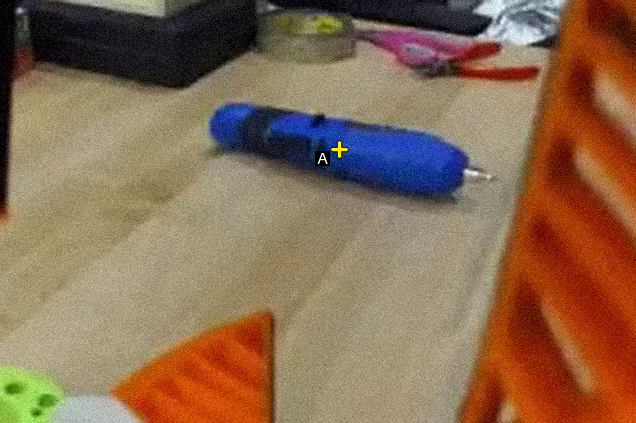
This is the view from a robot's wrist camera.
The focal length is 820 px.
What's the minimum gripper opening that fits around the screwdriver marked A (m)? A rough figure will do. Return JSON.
{"estimate_m": 0.04}
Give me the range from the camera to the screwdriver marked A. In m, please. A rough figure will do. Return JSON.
{"estimate_m": 0.61}
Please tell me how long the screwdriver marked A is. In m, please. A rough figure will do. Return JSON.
{"estimate_m": 0.22}
